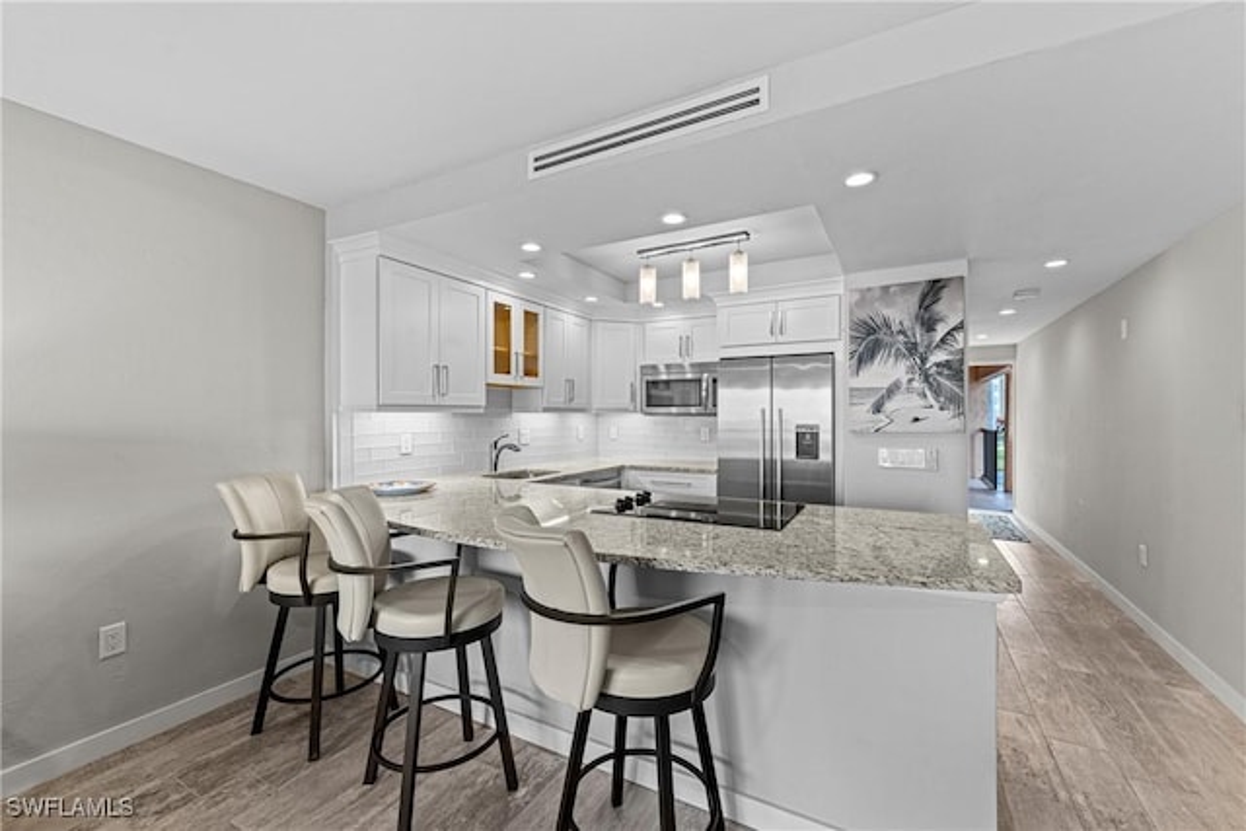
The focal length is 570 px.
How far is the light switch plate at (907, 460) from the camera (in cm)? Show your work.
Opposite edges: (876, 457), (938, 459)
Actual size ≈ 38.3 cm
Size in pixels = √((938 − 876)² + (459 − 457)²) = 62 px
Distance = focal length × actual size / size in pixels = 570 × 38.3 / 62 = 352.1 cm
